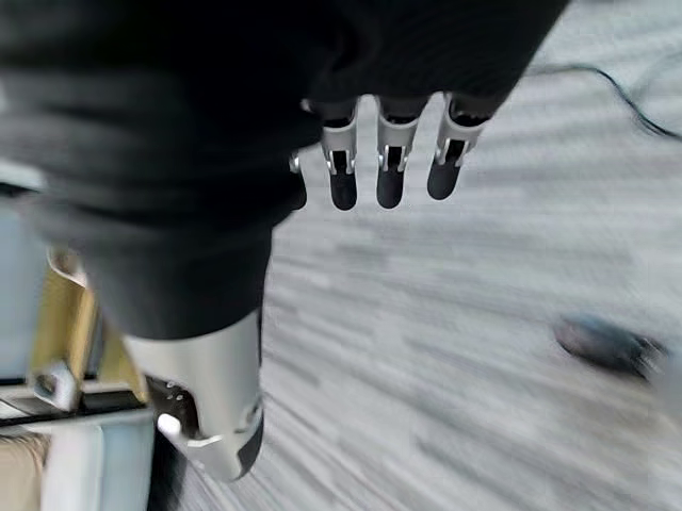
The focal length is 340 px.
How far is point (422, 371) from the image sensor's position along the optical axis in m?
0.67

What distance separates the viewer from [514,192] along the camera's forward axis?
602 millimetres

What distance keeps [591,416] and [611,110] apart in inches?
18.52

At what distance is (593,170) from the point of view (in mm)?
527

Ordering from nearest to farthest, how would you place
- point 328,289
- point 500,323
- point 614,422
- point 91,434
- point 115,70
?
point 115,70 < point 614,422 < point 500,323 < point 328,289 < point 91,434

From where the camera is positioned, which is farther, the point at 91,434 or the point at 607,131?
the point at 91,434

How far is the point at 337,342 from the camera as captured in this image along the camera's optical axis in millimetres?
835

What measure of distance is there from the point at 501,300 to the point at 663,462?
0.953ft

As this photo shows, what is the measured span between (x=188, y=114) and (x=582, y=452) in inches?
25.81

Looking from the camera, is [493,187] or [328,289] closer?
[493,187]

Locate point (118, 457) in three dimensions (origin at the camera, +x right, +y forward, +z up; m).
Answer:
(-0.686, 1.097, -0.611)

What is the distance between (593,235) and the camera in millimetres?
517

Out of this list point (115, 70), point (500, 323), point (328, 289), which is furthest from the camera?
point (328, 289)

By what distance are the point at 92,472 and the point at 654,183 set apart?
5.005 feet

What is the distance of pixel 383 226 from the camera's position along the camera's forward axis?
0.79 metres

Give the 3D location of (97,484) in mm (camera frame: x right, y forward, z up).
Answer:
(-723, 1043, -672)

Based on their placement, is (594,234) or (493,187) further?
(493,187)

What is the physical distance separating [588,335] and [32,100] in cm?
63.7

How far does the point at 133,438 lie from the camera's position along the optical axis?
114.9 cm

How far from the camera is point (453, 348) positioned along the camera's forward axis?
0.64 meters

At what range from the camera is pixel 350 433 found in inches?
30.33

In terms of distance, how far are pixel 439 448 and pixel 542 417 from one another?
19.3cm

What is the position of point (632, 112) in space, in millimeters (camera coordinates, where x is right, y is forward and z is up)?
(465, 503, 244)
